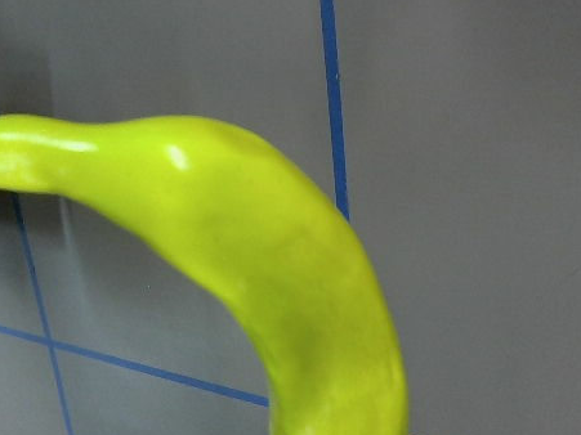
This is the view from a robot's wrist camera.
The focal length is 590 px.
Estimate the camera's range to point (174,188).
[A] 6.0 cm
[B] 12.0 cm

[B] 12.0 cm

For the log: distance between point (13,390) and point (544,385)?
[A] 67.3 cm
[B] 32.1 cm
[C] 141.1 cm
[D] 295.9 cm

[A] 67.3 cm

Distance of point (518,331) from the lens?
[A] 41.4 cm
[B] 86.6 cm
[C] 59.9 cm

[A] 41.4 cm

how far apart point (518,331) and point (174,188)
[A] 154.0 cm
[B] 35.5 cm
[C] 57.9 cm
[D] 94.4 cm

[B] 35.5 cm

